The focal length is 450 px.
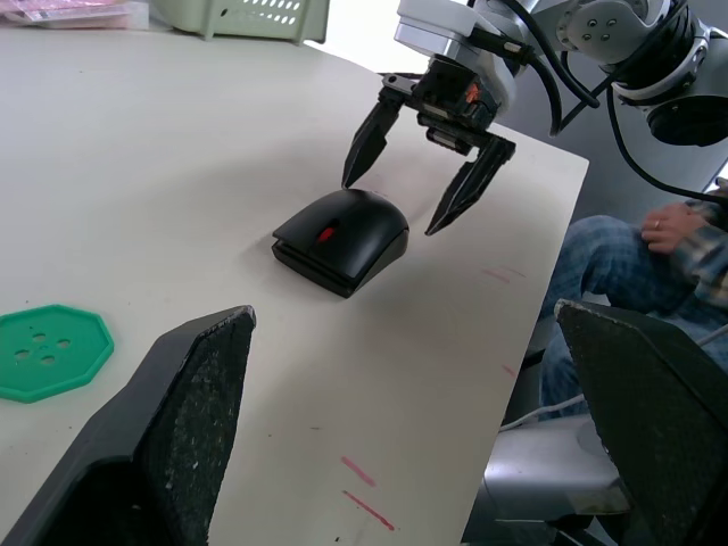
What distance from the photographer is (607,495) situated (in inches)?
14.63

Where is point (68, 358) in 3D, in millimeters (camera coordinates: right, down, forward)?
(-116, 32, 173)

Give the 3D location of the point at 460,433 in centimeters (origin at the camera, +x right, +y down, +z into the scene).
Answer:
(4.1, 7.0, 19.9)

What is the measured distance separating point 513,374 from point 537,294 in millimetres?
97

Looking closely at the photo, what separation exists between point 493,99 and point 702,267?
2.599ft

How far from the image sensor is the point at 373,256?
0.878ft

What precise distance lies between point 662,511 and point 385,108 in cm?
30.6

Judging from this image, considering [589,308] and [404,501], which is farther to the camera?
[404,501]

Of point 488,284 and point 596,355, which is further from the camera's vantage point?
point 488,284

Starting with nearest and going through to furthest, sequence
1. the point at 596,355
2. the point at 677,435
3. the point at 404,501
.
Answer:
the point at 677,435, the point at 596,355, the point at 404,501

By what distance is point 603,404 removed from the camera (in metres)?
0.09

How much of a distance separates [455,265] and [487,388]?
0.367 feet

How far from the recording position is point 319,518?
15.4 centimetres

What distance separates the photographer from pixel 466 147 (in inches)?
12.96

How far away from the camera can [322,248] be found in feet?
0.84

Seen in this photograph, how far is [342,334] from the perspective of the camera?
233mm

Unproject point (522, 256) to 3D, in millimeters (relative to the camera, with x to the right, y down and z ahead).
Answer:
(124, -15, 360)

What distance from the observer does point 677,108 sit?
353mm

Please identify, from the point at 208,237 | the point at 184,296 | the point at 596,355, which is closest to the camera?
the point at 596,355

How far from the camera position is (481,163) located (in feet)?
0.97

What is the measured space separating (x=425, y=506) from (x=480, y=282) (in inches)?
6.84

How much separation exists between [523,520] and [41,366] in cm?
43.1
